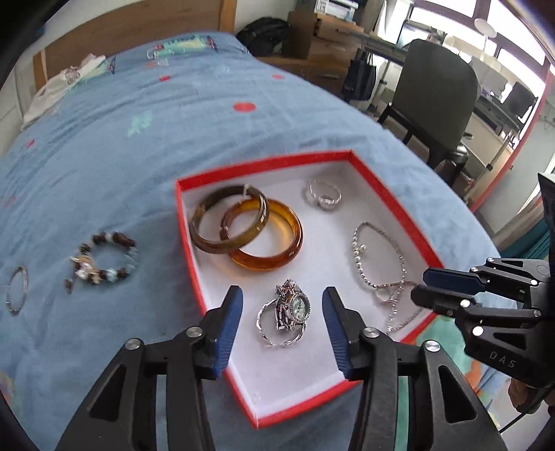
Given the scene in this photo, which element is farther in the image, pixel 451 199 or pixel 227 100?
pixel 227 100

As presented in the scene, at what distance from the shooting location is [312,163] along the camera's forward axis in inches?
9.21

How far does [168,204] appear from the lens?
196mm

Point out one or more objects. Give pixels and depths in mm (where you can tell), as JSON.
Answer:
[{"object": "beaded bracelet", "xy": [104, 260]}, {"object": "small watch", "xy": [291, 308], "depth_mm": 157}, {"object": "black bag", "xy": [267, 34]}, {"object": "silver chain", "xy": [378, 256]}, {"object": "thin silver bangle", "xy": [17, 289]}, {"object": "red box", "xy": [263, 164], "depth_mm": 209}]

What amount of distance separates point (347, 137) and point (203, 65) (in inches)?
25.35

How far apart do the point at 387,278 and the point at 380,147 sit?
0.252 meters

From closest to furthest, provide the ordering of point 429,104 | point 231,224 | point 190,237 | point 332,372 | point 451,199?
point 332,372 < point 190,237 < point 231,224 < point 451,199 < point 429,104

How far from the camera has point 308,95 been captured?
44.2 cm

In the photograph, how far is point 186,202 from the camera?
19.4cm

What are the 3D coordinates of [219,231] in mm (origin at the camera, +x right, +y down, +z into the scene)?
(-56, -5, 186)

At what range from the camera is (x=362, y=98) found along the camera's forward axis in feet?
4.371

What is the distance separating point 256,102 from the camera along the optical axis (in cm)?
36.9

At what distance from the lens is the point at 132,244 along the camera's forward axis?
16.0 cm

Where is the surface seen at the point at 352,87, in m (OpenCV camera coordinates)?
(0.522, -1.095, 1.231)

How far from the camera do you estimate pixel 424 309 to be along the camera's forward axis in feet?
0.572

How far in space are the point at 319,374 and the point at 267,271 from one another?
0.097 meters

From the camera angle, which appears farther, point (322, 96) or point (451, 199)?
point (322, 96)

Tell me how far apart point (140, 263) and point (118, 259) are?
0.087ft
